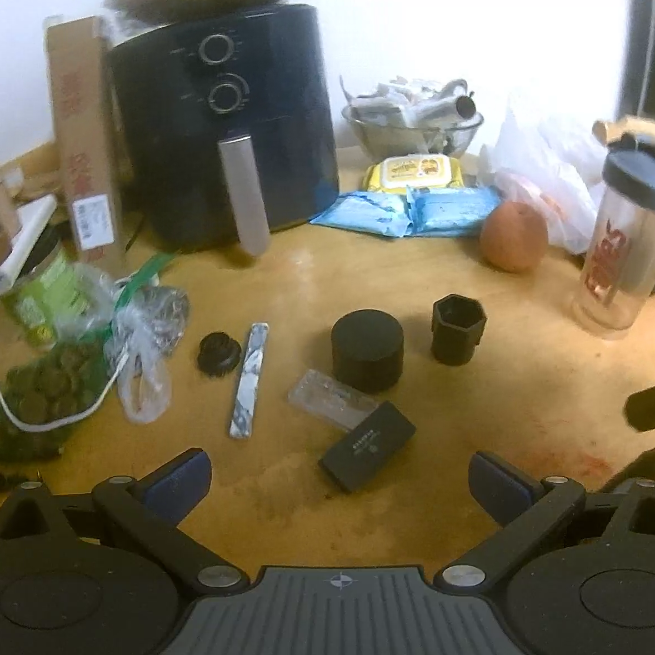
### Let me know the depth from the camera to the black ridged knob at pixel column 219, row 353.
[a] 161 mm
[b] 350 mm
[b] 350 mm

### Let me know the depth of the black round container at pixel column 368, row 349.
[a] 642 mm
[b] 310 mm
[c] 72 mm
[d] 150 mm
[b] 310 mm

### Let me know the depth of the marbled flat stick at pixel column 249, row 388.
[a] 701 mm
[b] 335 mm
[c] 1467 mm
[b] 335 mm

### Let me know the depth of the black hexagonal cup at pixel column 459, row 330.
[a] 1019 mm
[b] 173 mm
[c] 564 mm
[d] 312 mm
[d] 312 mm

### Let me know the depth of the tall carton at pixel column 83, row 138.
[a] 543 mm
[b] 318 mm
[b] 318 mm

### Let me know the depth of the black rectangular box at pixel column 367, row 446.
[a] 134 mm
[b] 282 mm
[b] 282 mm

